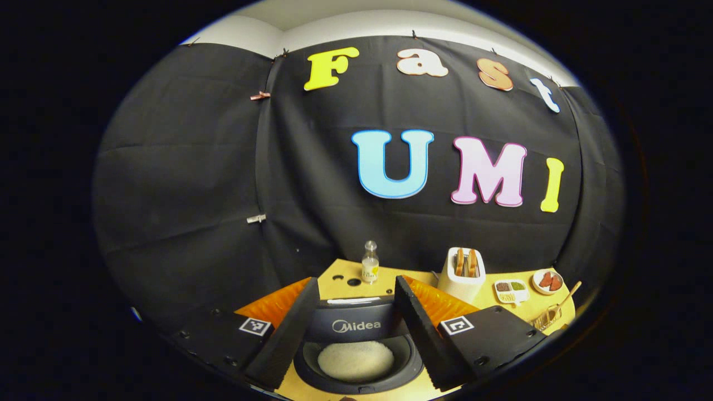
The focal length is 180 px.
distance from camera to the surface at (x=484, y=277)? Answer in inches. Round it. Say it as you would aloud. Fifteen inches
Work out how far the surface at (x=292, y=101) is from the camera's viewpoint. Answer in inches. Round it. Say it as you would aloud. Twenty-nine inches
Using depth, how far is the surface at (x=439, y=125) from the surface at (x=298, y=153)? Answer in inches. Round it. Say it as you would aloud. Twenty-five inches
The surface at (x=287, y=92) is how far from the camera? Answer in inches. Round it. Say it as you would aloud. Twenty-eight inches
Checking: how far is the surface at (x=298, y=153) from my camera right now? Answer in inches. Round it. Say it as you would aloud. Thirty inches
